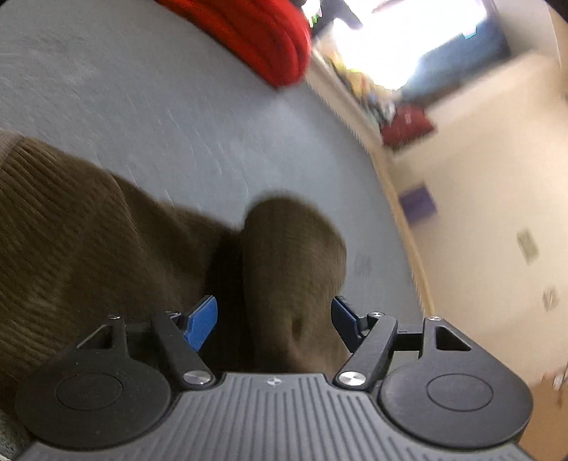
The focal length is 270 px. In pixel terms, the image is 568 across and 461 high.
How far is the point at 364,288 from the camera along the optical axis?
2.028ft

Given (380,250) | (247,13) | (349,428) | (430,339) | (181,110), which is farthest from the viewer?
(380,250)

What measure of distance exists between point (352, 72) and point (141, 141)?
1592 mm

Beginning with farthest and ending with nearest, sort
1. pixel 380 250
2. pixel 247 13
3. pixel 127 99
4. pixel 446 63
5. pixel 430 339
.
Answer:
1. pixel 446 63
2. pixel 380 250
3. pixel 247 13
4. pixel 127 99
5. pixel 430 339

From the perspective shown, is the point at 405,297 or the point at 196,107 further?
the point at 405,297

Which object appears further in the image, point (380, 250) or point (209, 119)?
point (380, 250)

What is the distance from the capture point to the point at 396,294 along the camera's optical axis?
803 mm

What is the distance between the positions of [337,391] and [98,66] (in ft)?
1.548

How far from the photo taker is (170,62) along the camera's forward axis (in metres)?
0.423

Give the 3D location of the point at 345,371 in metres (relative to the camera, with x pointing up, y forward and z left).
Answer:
(-0.037, 0.064, -0.019)

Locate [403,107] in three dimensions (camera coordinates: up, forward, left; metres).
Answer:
(0.946, 1.607, -0.922)

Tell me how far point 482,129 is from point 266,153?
1814mm

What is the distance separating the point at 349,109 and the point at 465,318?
1.374m

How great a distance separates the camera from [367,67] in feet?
4.738

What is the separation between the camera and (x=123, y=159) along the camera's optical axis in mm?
265

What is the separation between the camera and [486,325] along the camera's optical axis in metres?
1.005

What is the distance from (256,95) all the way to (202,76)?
0.700ft

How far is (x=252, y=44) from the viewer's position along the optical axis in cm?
61.8

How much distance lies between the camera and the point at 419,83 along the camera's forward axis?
5.331 ft

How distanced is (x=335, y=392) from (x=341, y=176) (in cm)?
90.8

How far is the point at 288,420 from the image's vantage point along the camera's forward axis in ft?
0.159

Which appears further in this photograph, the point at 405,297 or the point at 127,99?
the point at 405,297

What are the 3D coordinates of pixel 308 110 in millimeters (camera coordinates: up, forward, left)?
(530, 1013, -131)
